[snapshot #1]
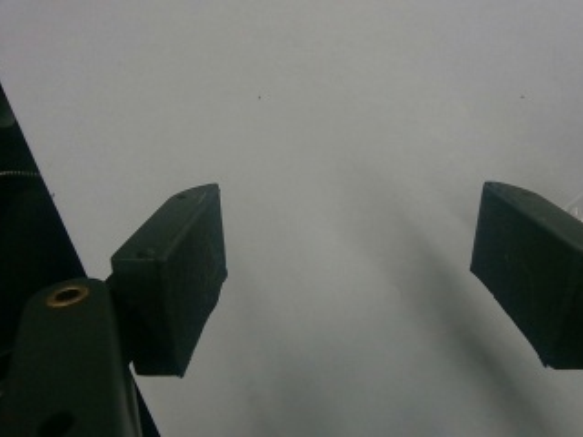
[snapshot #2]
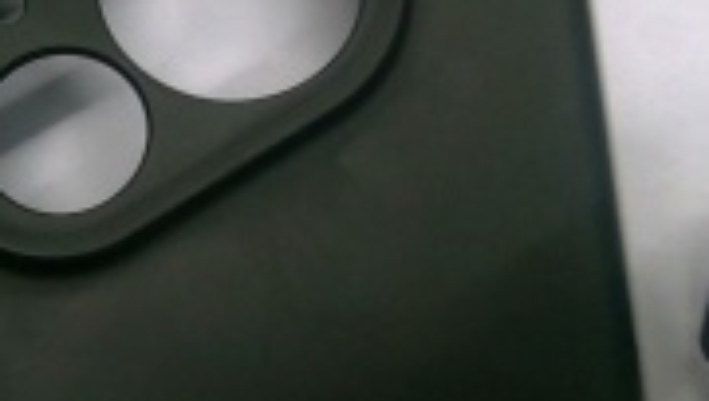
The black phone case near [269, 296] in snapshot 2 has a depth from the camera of eight centimetres.
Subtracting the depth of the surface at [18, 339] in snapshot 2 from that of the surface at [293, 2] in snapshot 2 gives two centimetres.
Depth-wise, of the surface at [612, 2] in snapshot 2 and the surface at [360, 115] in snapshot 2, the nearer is the surface at [360, 115] in snapshot 2.
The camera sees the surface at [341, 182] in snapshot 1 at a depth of sixteen centimetres.
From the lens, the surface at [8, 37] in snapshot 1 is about twenty-seven centimetres away.
